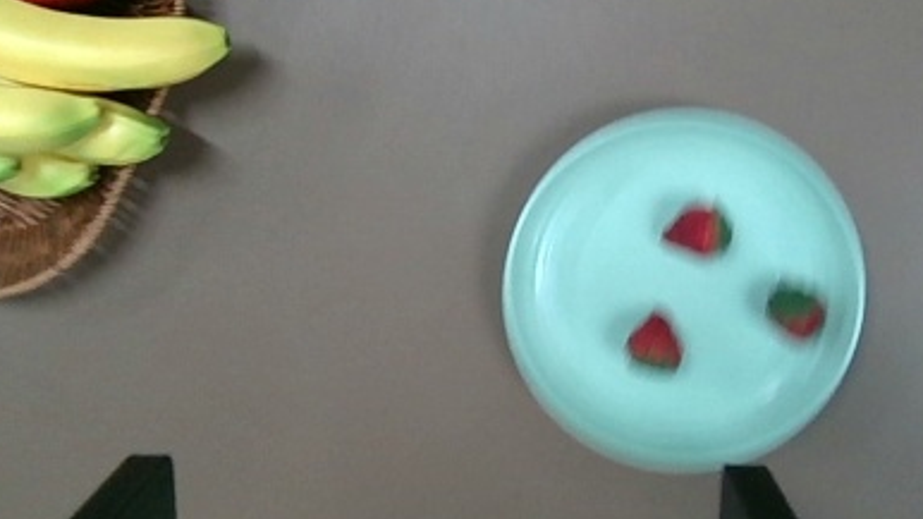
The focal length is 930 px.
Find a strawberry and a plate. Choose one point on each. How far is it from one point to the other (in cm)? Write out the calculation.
Strawberry: at (699, 228), depth ≈ 51.8 cm
Plate: at (591, 264), depth ≈ 53.8 cm
Gap across the image ≈ 6.2 cm
Depth gap = 53.8 - 51.8 = 2.0 cm
Total distance = sqrt(gap across the image^2 + depth gap^2) = sqrt(6.2^2 + 2.0^2) = 6.5 cm
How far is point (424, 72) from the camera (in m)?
0.54
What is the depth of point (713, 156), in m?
0.53
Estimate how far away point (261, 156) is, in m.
0.56
